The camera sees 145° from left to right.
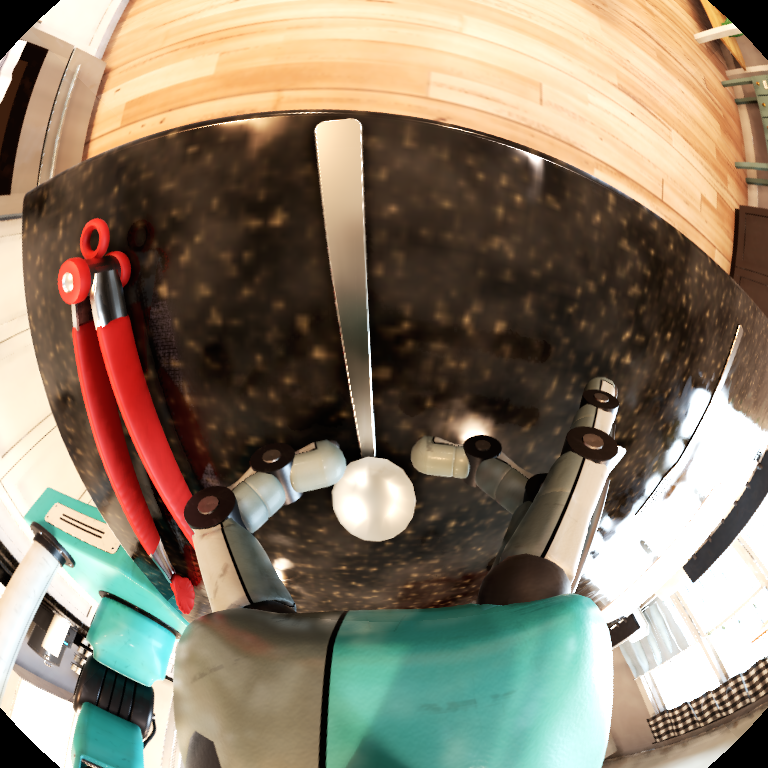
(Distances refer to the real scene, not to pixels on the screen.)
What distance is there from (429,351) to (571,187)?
90 millimetres

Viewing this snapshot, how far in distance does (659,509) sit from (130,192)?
0.450m

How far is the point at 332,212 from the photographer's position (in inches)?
3.32

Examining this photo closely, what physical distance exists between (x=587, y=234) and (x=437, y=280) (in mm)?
69

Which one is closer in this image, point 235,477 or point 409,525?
point 235,477

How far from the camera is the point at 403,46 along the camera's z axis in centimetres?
57.8

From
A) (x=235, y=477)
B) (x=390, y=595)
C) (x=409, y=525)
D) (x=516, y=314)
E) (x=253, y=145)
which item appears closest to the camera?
(x=253, y=145)

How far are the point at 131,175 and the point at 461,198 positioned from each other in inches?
5.03

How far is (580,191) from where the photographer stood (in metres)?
0.085

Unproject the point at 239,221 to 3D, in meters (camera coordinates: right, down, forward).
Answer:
(-0.049, -0.055, 0.085)

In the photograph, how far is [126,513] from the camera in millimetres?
109

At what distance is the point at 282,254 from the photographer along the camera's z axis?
91mm

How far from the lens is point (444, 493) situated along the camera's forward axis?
14.3 centimetres

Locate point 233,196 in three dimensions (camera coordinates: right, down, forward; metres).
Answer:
(-0.051, -0.064, 0.080)

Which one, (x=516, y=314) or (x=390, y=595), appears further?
(x=390, y=595)

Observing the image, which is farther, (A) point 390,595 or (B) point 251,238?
(A) point 390,595

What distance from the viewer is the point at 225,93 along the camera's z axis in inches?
23.68

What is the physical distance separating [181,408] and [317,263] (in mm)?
86

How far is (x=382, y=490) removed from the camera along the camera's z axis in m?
0.135

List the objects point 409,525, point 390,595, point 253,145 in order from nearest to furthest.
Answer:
point 253,145, point 409,525, point 390,595

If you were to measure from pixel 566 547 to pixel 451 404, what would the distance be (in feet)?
0.275

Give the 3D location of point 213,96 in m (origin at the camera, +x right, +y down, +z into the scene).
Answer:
(-0.606, -1.021, 0.597)

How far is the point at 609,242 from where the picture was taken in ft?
0.309
